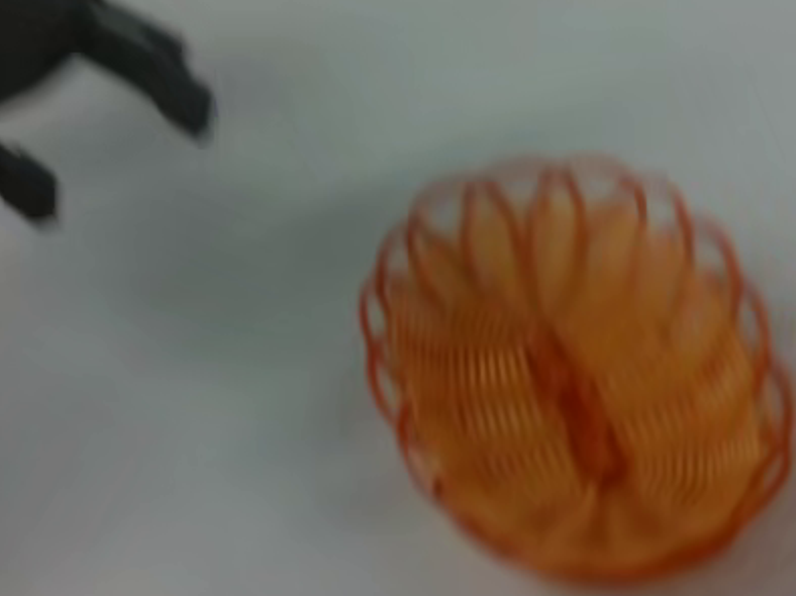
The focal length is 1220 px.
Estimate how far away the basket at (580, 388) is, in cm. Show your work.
Real size ≈ 14.6 cm
Edges: (396, 432), (763, 306)
Apparent size = √((763 - 396)² + (432 - 306)²) = 388 px
Distance = focal length · real size / apparent size = 1220 · 14.6 / 388 = 45.9 cm
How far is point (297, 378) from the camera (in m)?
0.486
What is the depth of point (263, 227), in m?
0.553
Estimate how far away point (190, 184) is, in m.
0.586
